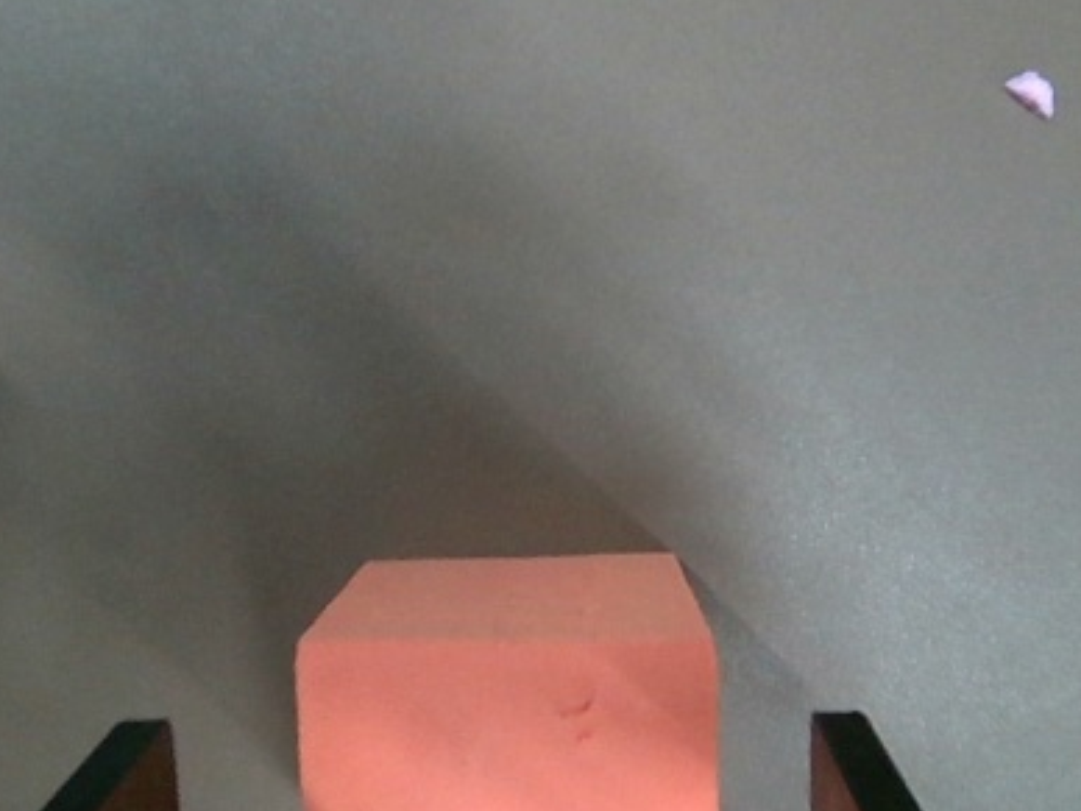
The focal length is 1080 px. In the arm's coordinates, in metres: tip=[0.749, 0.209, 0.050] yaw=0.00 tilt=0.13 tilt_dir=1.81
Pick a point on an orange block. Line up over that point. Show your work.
Orange block: pixel (508, 714)
Where the gripper would land: (495, 728)
Gap right in the image ≈ 0.002 m
Gap up in the image ≈ 0.004 m
Image right, in the arm's axes = (cos(yaw), sin(yaw)) = (cos(0.00), sin(0.00)) = (1.000, 0.000)
Image up, in the arm's axes = (-sin(yaw), cos(yaw)) = (0.000, 1.000)
Move = gap right · image right + gap up · image up = 0.002 · (1.000, 0.000) + 0.004 · (0.000, 1.000) = (0.002, 0.004) m
New position = tip + move = (0.749, 0.209) + (0.002, 0.004) = (0.751, 0.213) m
Length of the move = √(0.002² + 0.004²) = 0.004 m
Lined up to begin with (within 0.02 m)? 0.004 < 0.02, so yes
